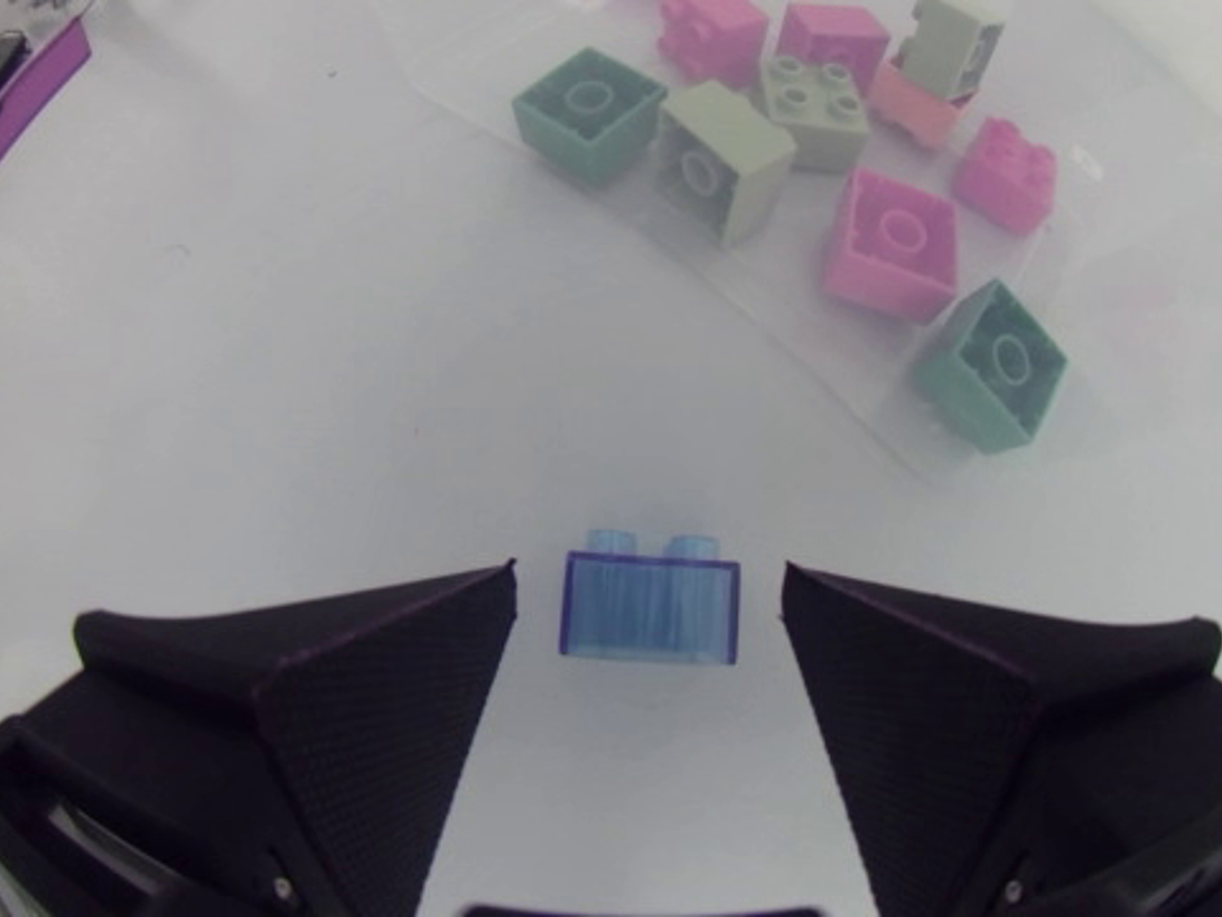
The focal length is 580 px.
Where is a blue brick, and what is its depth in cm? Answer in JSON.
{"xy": [653, 612], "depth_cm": 10.0}
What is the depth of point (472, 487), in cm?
13.3
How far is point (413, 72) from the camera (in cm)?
17.5
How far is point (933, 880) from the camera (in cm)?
5.2
